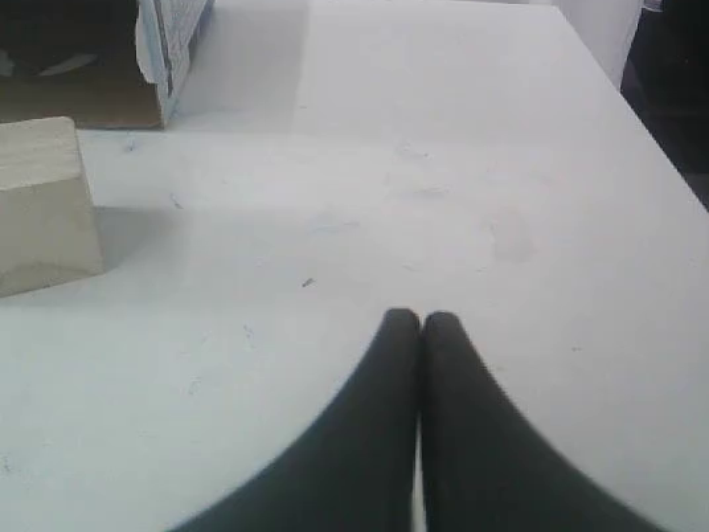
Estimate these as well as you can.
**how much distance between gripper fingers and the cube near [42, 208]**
That's about 25.8 cm.

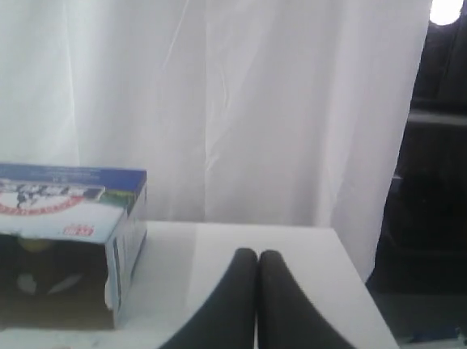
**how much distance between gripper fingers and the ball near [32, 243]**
That's about 42.1 cm.

